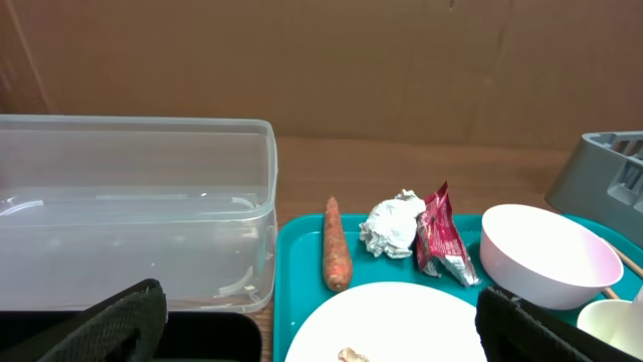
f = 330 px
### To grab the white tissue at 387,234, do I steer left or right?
right

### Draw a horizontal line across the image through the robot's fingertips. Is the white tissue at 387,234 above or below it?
above

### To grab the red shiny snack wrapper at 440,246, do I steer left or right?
right

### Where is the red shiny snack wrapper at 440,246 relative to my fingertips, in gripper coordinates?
right: 4.8 inches, down: 5.4 inches and forward: 8.0 inches

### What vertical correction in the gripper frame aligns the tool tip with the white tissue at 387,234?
down: 4.8 inches

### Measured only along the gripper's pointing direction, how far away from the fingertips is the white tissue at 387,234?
8.1 inches

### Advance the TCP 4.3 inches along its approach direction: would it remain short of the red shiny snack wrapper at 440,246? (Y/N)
Y

